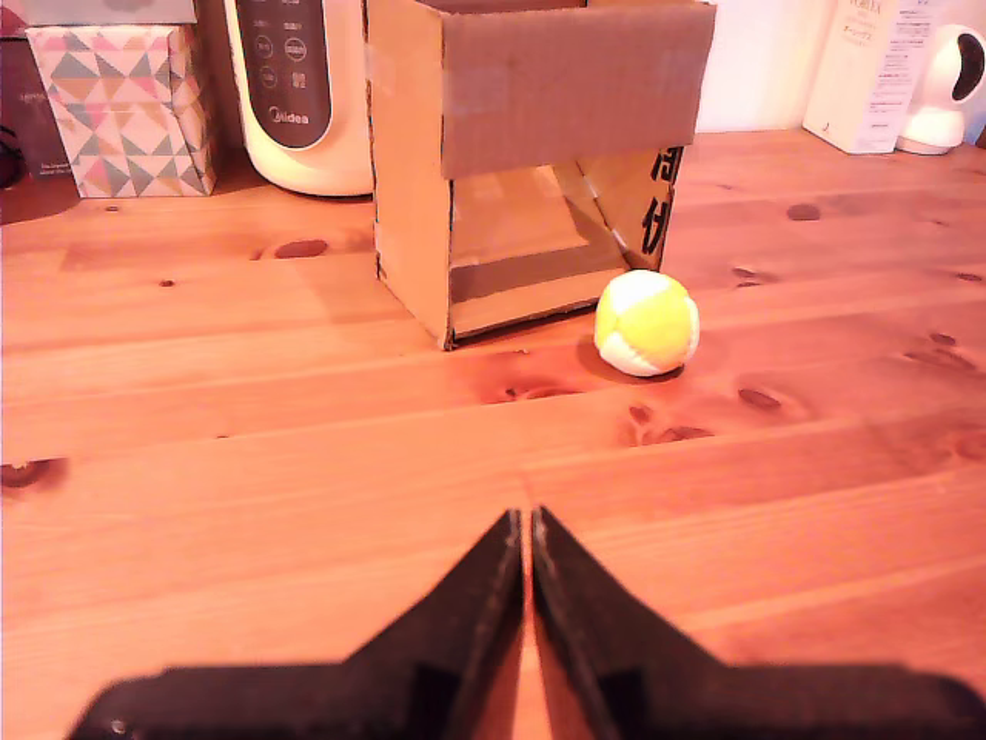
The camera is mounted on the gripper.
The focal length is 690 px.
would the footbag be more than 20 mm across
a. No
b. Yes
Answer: b
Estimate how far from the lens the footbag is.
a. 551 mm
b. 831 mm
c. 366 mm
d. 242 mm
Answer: c
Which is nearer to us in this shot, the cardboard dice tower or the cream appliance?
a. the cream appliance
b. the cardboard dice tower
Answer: b
